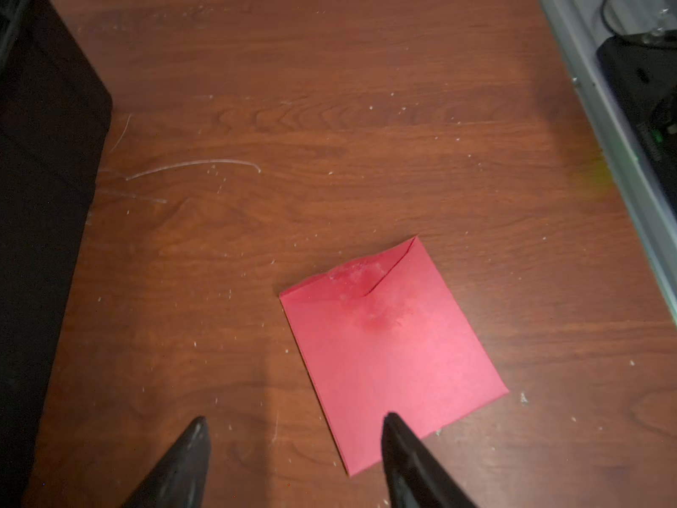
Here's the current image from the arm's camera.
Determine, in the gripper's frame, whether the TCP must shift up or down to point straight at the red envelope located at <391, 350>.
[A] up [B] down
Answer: B
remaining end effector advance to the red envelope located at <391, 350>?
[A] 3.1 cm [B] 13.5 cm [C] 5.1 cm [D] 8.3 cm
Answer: D
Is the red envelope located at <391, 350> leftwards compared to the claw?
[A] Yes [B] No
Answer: B
